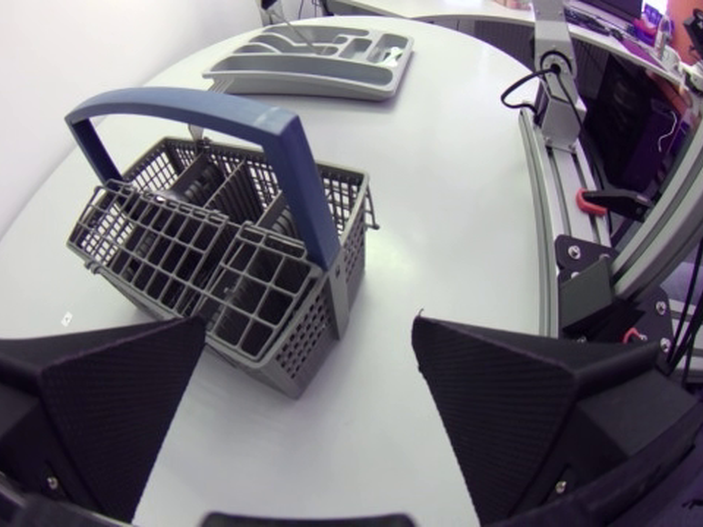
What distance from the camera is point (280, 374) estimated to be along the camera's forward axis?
0.625 ft

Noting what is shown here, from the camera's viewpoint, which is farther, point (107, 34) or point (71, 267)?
point (107, 34)

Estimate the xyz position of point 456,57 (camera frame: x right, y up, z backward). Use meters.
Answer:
(0.243, 0.436, -0.596)

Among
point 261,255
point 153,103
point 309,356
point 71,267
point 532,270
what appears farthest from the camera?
point 71,267

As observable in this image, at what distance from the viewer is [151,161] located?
0.888 ft

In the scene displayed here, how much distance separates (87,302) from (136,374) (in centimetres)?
36.8

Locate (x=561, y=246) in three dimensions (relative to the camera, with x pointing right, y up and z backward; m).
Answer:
(0.203, 0.012, -0.273)

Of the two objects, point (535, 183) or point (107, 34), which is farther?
point (107, 34)

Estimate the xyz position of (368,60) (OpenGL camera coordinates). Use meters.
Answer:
(0.041, 0.361, -0.517)

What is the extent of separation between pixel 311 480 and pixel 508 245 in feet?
0.964

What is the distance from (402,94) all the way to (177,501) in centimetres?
61.9

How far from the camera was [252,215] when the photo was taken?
30.0 centimetres

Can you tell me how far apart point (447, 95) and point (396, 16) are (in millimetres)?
591

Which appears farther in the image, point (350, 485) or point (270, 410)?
point (270, 410)

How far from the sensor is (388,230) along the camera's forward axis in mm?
348

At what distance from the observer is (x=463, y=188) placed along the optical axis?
0.378 meters

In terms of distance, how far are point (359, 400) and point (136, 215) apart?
23.4 cm

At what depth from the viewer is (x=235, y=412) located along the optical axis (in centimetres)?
25.0

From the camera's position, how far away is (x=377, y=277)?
0.319m

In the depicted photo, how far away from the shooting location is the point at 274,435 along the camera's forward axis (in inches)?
9.46

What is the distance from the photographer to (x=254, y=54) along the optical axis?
528mm

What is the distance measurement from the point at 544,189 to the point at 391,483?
0.331 m

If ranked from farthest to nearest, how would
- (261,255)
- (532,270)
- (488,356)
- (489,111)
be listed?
(489,111) → (532,270) → (261,255) → (488,356)
